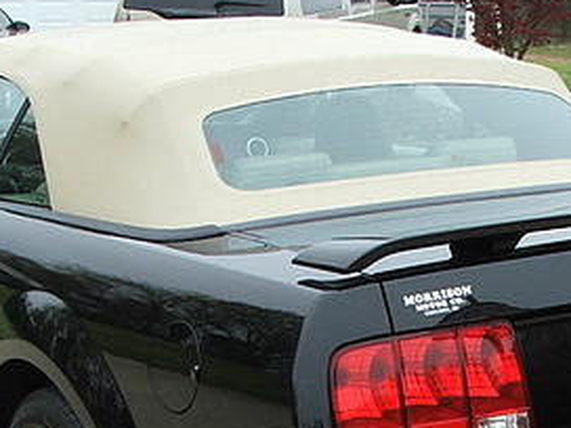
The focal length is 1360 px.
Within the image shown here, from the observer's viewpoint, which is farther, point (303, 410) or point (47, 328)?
point (47, 328)

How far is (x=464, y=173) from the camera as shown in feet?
12.1

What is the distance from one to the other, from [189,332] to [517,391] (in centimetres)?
69

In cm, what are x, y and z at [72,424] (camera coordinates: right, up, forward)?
(-50, -50, 321)

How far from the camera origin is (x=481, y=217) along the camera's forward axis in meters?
3.27

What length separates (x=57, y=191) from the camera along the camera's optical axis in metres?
3.61

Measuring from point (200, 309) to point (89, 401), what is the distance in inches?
17.1

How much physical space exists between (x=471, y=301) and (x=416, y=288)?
0.36 ft

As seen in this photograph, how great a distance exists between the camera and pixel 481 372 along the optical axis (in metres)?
2.58

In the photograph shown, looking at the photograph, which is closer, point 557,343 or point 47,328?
point 557,343

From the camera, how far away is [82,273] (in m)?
3.23

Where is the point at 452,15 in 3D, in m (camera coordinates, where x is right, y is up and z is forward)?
(2.60, 3.09, 21.36)

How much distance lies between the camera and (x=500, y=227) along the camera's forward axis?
2.62m

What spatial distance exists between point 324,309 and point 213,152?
3.46 feet

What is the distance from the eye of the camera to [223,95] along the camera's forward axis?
3.69 metres

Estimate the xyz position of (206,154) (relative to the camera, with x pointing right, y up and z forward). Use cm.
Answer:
(-20, 15, 350)

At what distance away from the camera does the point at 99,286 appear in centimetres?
315

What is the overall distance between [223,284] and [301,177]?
2.64 feet

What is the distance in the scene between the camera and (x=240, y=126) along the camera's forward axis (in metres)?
3.63

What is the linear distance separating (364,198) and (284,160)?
257 millimetres
